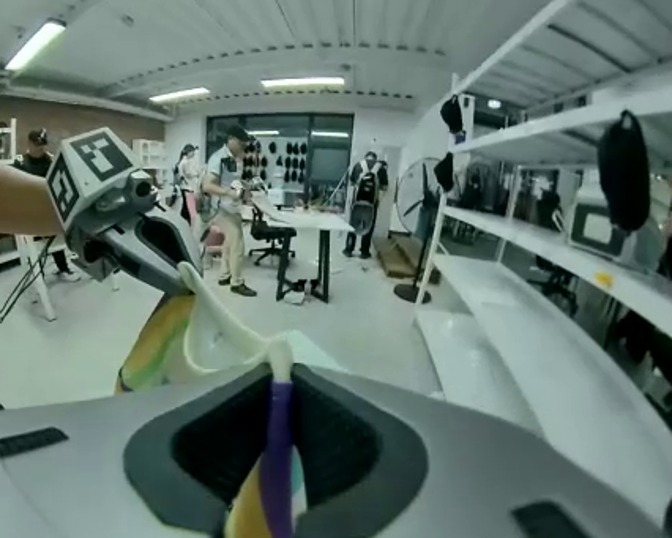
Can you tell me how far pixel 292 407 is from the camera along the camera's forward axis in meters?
0.10

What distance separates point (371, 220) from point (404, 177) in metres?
1.67

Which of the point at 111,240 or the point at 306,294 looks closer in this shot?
the point at 111,240

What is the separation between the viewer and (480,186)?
4709 mm

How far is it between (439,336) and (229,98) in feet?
18.30

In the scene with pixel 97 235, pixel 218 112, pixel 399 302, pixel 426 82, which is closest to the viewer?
pixel 97 235

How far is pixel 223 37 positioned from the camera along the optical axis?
195.1cm

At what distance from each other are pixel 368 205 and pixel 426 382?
243.1 centimetres

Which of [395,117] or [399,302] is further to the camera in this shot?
[395,117]

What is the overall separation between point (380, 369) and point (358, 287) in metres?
1.25

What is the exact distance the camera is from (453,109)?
1430 mm

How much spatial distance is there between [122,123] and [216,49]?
2.98 metres

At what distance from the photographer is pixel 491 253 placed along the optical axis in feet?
13.74

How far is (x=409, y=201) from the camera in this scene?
4.56 m

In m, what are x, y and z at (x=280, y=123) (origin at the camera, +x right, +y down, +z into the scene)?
(-1.067, -3.046, 4.366)

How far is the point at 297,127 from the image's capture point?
440.2cm

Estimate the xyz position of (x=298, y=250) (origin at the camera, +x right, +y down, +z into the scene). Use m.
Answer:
(-0.565, -0.291, 3.642)

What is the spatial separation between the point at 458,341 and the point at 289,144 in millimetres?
4605

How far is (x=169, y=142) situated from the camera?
4.29 metres

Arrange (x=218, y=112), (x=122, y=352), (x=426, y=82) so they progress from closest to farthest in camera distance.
1. (x=122, y=352)
2. (x=426, y=82)
3. (x=218, y=112)

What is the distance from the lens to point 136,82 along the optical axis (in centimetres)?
246.1

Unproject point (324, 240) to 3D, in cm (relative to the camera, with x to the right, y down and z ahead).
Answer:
(-10.3, -25.7, 216.3)

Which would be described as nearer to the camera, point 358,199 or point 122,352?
point 122,352
